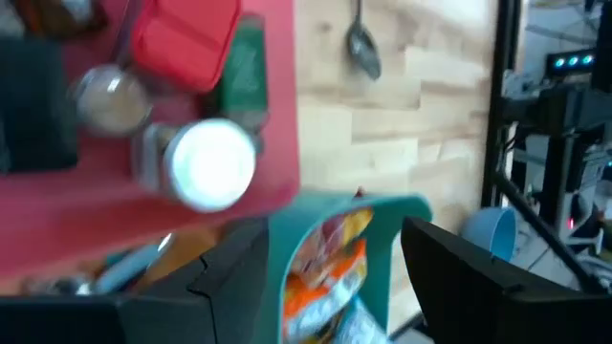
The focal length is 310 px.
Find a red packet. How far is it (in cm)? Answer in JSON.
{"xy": [182, 38], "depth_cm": 16.5}
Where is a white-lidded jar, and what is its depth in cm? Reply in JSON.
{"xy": [211, 164], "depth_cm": 15.9}
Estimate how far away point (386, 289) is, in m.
0.321
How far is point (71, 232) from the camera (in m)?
0.214
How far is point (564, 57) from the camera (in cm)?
340.0
